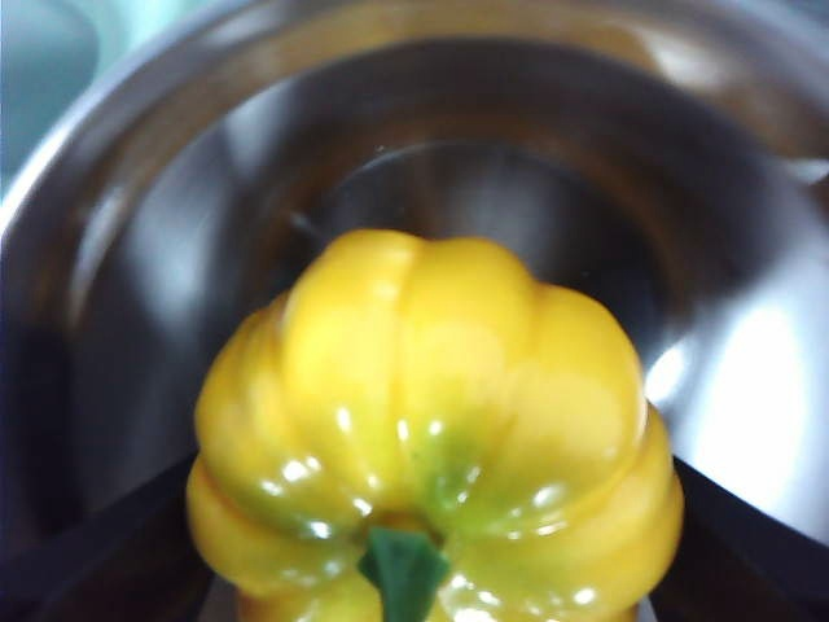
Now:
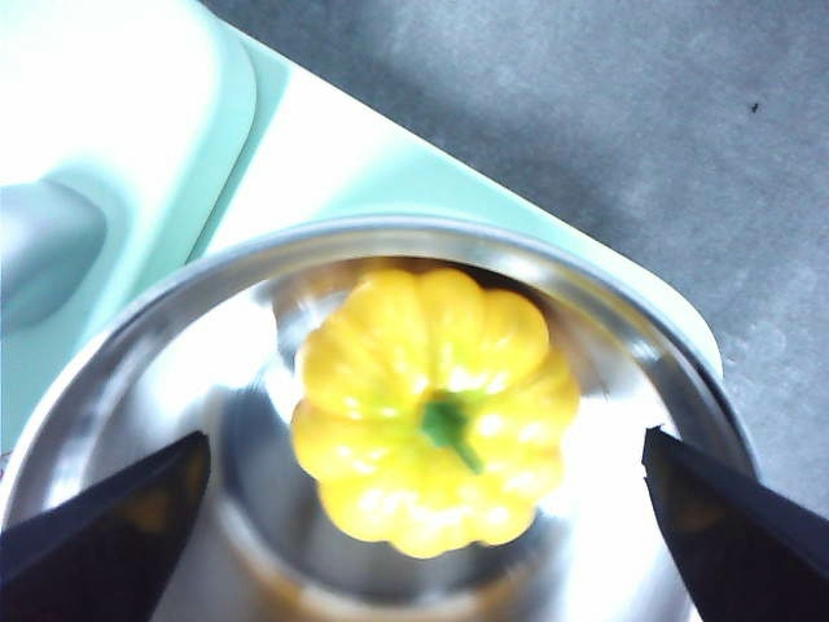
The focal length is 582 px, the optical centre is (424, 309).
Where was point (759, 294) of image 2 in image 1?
out of view
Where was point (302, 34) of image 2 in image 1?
out of view
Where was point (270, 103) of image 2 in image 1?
out of view
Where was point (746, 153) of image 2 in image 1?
out of view
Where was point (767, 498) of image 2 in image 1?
on the gripper
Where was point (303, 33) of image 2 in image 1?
out of view
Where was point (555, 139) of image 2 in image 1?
out of view
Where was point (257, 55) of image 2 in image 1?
out of view
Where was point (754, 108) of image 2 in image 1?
out of view
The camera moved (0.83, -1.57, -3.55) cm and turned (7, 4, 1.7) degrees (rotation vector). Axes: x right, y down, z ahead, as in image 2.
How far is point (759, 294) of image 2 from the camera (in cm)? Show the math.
Match in image 1: out of view, so can't triangulate
Depth by eye ≈ 25.3 cm
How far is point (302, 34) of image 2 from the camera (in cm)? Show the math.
Match in image 1: out of view, so can't triangulate
Depth by eye ≈ 22.9 cm
